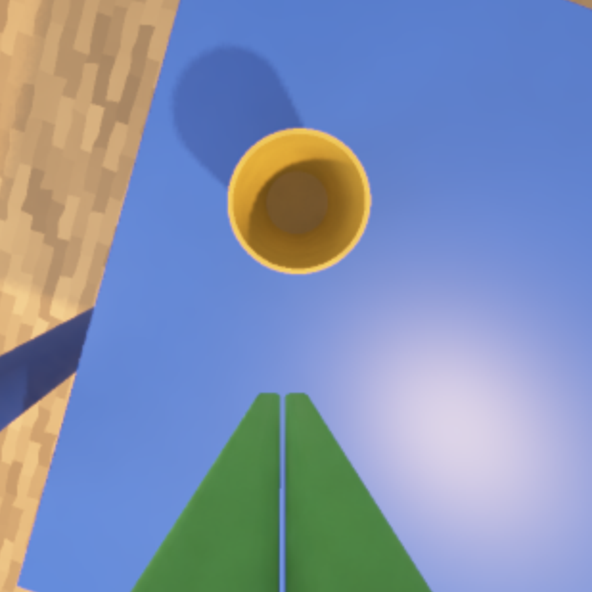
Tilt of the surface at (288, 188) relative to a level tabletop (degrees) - 1°
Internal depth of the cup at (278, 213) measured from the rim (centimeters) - 11.3 cm
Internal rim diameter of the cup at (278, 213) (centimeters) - 9.1 cm
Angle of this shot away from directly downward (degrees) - 12°
